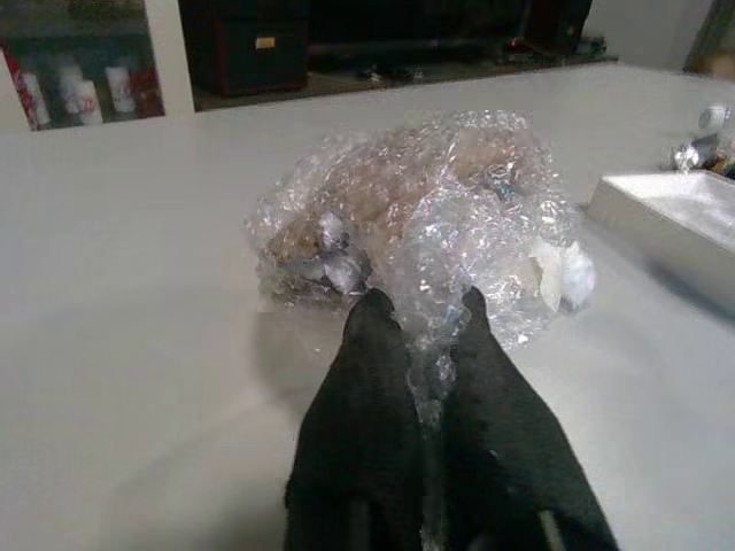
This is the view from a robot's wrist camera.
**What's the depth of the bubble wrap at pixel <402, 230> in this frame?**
97 mm.

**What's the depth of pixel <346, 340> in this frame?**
75 mm.

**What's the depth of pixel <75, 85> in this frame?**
859 mm.

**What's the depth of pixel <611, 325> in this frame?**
241 mm.

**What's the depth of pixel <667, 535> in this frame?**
152 mm.

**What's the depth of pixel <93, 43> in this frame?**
848 mm.

